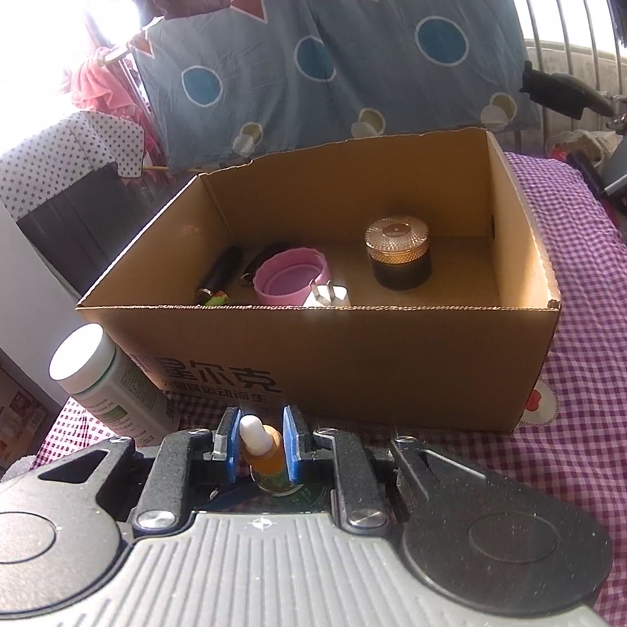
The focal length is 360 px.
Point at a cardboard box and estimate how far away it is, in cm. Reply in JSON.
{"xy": [454, 351], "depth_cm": 13.8}
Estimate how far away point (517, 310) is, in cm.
11.0
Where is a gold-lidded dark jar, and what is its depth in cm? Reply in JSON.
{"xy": [398, 240], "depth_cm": 26.3}
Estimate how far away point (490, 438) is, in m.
0.173
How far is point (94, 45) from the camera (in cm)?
136.0
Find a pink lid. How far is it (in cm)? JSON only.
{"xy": [282, 279], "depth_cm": 33.9}
